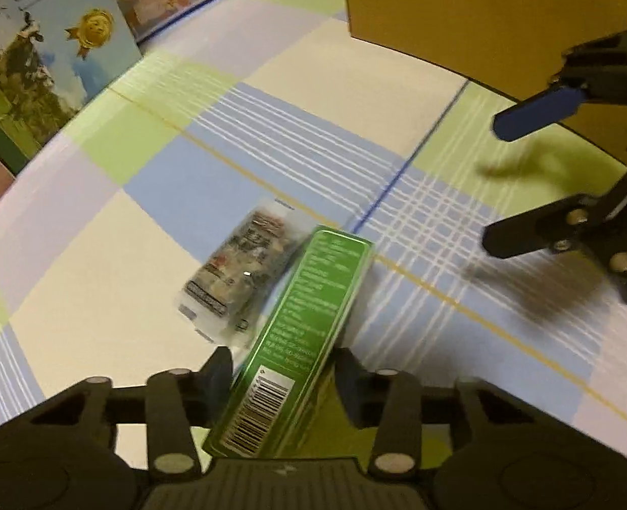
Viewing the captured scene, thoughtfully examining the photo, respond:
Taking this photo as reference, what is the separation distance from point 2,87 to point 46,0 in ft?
0.314

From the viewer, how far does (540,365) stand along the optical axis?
0.183m

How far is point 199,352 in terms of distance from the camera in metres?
0.208

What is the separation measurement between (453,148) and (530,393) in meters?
0.178

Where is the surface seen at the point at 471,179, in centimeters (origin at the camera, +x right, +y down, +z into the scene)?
(11.2, -5.3, 24.8)

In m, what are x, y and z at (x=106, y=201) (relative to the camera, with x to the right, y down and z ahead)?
(-0.167, -0.045, 0.271)

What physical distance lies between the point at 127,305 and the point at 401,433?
21.0 centimetres

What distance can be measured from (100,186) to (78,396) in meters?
0.253

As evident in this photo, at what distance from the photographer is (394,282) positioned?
21.9 cm

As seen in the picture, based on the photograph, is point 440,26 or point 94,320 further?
point 440,26

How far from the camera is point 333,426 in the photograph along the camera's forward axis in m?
0.183

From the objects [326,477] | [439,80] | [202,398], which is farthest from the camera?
[439,80]

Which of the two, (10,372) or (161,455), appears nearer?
(161,455)

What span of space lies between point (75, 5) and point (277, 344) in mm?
383

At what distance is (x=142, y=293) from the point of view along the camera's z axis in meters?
0.229

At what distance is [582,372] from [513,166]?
0.154 meters

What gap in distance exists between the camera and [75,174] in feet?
0.959

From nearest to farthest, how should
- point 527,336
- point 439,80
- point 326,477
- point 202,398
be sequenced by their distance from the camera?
point 326,477, point 202,398, point 527,336, point 439,80

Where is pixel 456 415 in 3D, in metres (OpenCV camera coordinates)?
(0.037, 0.040, 0.085)

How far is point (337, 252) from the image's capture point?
170mm

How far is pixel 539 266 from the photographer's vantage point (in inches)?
8.34

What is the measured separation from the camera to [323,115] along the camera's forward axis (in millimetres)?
289

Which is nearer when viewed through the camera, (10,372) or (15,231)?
(10,372)
